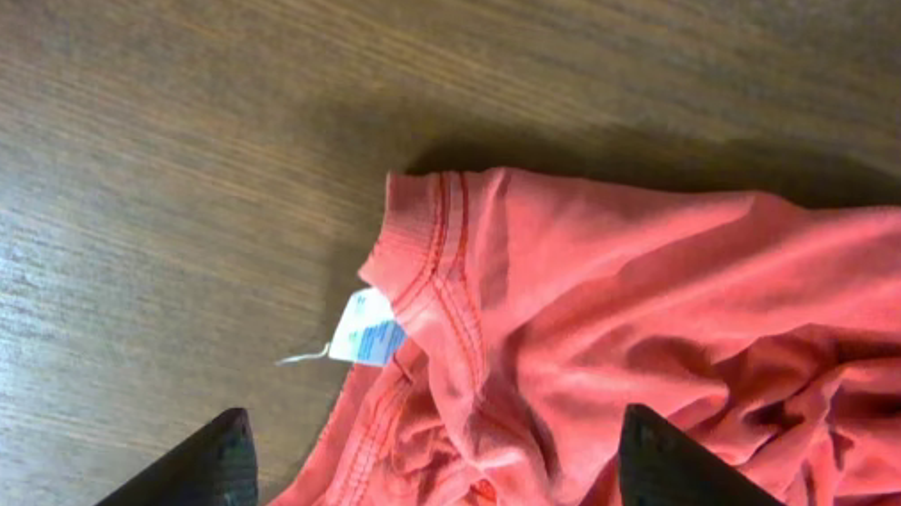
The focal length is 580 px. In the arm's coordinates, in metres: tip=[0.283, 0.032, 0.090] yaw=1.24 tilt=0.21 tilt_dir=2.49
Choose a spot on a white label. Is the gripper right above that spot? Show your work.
White label: pixel (371, 335)
Spot straight below the gripper: (421, 282)
Offset right in the image: about -0.016 m
Offset up in the image: about -0.027 m
Image right, in the arm's axes = (cos(yaw), sin(yaw)) = (cos(1.24), sin(1.24)) = (0.325, 0.946)
Image up, in the arm's axes = (-sin(yaw), cos(yaw)) = (-0.946, 0.325)
Move = offset right * image right + offset up * image up = -0.016 * (0.325, 0.946) + (-0.027) * (-0.946, 0.325) = (0.020, -0.024) m
New position = tip + move = (0.283, 0.032) + (0.020, -0.024) = (0.303, 0.008) m
Length of the move = sqrt(0.020^2 + (-0.024)^2) = 0.031 m
Lined up (within 0.02 m)? 0.031 >= 0.02, so no
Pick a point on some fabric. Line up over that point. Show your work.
Fabric: pixel (798, 326)
Spot straight below the gripper: (421, 282)
Offset right in the image: about 0.127 m
Offset up in the image: about -0.021 m
Image right, in the arm's axes = (cos(yaw), sin(yaw)) = (cos(1.24), sin(1.24)) = (0.325, 0.946)
Image up, in the arm's axes = (-sin(yaw), cos(yaw)) = (-0.946, 0.325)
Move = offset right * image right + offset up * image up = 0.127 * (0.325, 0.946) + (-0.021) * (-0.946, 0.325) = (0.061, 0.113) m
New position = tip + move = (0.283, 0.032) + (0.061, 0.113) = (0.344, 0.145) m
Length of the move = sqrt(0.061^2 + 0.113^2) = 0.128 m
Lined up before moving (within 0.02 m)? 0.128 >= 0.02, so no
